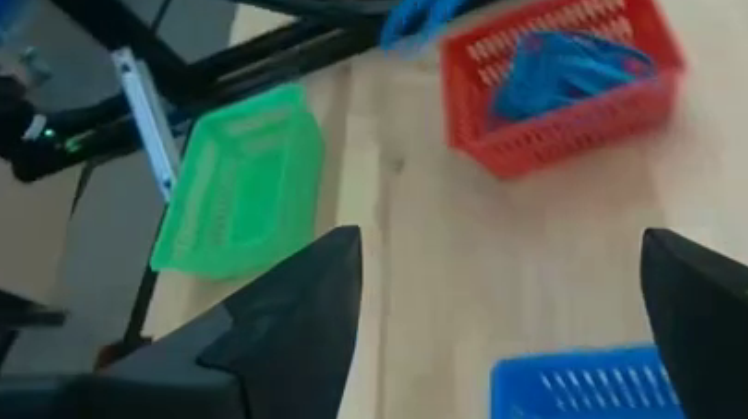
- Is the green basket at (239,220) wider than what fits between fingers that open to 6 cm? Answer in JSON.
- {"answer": true}
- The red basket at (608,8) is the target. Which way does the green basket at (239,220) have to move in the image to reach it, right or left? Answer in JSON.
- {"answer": "right"}
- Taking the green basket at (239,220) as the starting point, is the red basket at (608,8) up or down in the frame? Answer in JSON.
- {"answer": "up"}
